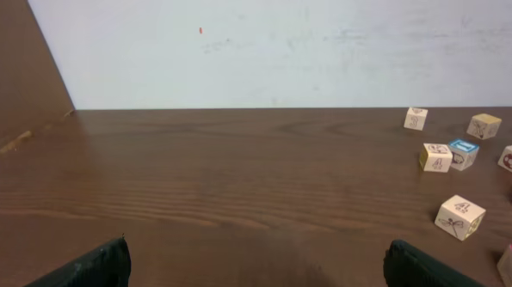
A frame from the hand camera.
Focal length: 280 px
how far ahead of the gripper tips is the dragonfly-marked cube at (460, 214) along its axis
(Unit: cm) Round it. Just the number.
16

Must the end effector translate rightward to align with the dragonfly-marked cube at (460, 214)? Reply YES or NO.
YES

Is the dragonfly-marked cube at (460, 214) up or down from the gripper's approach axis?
down

